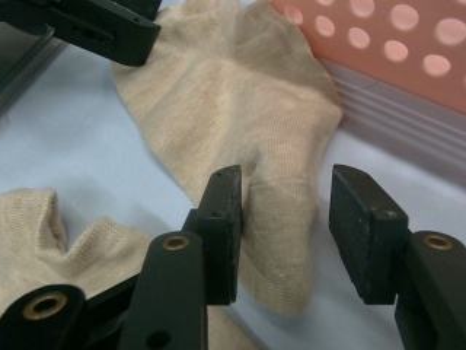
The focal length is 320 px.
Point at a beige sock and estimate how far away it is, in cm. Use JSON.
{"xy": [230, 98], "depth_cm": 13.7}
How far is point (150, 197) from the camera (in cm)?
14.0
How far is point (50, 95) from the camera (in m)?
0.175
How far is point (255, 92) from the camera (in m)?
0.127
